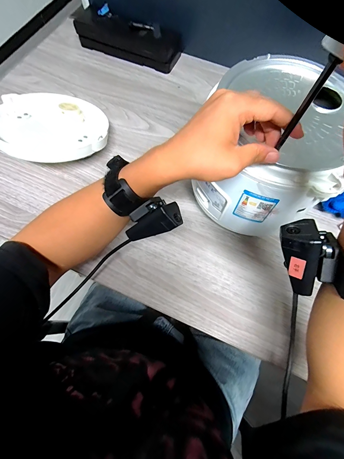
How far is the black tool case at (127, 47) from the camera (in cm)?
59.1
